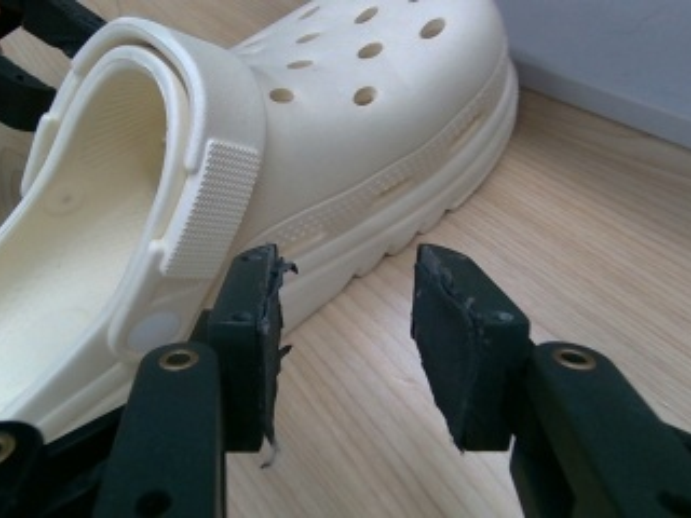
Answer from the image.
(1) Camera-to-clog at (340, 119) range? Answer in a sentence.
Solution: That's 140 mm.
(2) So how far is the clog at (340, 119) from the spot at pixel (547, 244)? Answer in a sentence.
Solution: My estimate is 94 mm.
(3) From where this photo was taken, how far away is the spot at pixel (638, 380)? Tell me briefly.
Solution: Depth: 151 mm.
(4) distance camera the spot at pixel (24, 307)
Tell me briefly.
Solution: Looks like 165 mm.
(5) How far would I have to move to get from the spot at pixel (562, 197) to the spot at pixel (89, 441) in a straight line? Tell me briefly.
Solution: Around 181 mm, point to point.
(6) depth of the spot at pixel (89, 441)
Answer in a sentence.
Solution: I'd say 62 mm.
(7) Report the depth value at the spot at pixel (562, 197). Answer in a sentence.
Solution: The camera is 189 mm from the spot at pixel (562, 197).
